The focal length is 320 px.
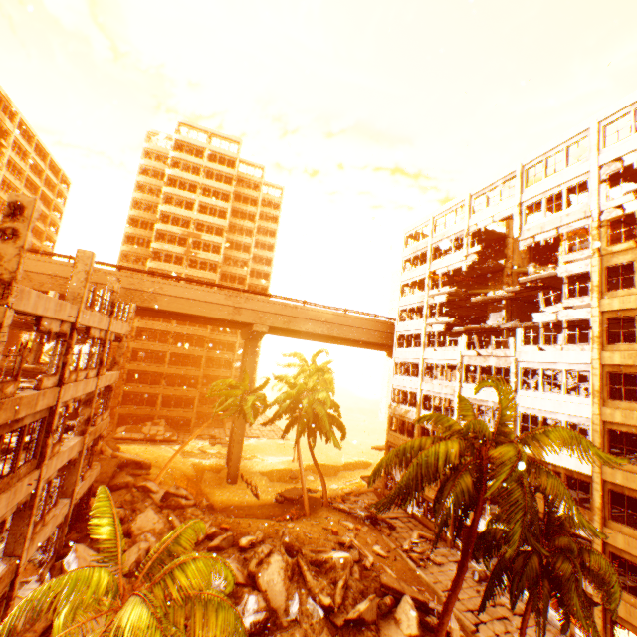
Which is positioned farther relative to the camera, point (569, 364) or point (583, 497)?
point (583, 497)

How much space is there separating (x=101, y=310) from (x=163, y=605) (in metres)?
13.6

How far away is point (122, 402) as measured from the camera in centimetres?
4425

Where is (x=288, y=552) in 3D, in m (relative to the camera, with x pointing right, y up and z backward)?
(-1.78, -13.71, -18.62)

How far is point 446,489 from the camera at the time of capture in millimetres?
10336

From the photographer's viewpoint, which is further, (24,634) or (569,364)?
(569,364)

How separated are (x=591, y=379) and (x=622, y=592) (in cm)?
1015

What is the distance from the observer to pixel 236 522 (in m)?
22.5

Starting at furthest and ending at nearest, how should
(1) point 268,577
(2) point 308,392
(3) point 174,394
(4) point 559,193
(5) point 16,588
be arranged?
(3) point 174,394 > (2) point 308,392 > (4) point 559,193 > (1) point 268,577 > (5) point 16,588

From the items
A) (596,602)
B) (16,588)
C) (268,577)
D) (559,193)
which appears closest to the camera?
(596,602)

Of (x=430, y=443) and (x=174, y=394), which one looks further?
(x=174, y=394)

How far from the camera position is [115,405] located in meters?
48.1

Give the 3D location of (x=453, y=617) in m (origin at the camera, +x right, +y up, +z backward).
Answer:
(6.80, -15.08, -16.06)

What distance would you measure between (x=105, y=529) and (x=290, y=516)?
969 inches

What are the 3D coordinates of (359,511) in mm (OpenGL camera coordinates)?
(3556, -16582, -27422)

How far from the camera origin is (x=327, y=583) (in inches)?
650

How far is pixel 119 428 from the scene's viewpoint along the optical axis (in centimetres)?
4122

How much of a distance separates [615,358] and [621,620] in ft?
41.1

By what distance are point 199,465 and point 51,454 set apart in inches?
1012

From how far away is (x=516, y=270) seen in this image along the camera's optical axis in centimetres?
3028

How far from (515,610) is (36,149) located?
8238cm

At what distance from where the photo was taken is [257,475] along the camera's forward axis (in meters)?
37.6

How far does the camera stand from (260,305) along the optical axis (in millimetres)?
34375
